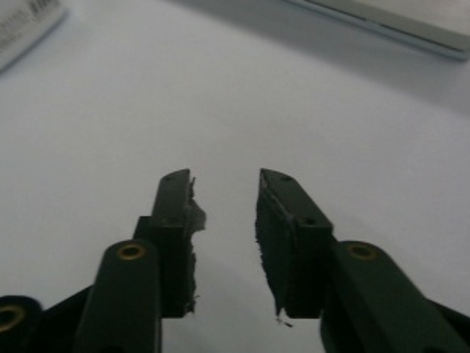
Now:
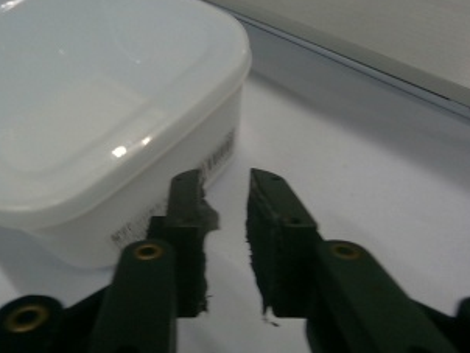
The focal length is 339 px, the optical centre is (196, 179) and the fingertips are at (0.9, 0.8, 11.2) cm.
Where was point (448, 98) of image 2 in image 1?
[365, 19]
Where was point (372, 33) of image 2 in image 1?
out of view
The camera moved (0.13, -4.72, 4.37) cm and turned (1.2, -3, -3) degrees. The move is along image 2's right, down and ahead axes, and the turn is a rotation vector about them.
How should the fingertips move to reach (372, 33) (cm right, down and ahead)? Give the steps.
Same point in image 1: out of view, so can't triangulate
Depth: about 19.4 cm
Right of the camera: about 10.2 cm
Down from the camera: about -8.5 cm
Offset = (right, down, depth) - fingertips = (10.2, -8.5, 19.4) - (0.9, 0.8, 11.2) = (9.3, -9.3, 8.2) cm
Between the fingers? no
